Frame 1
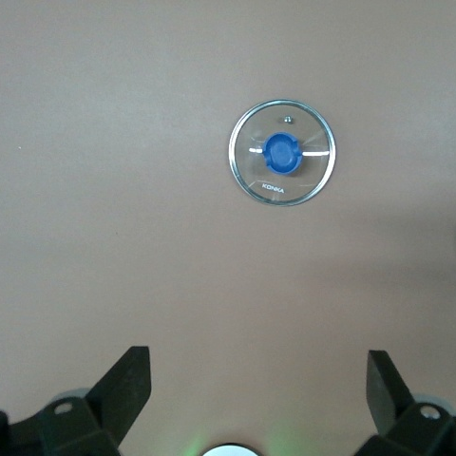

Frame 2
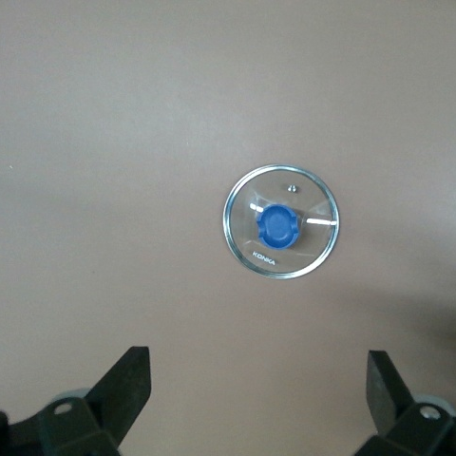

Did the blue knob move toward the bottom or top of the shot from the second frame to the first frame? top
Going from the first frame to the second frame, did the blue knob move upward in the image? no
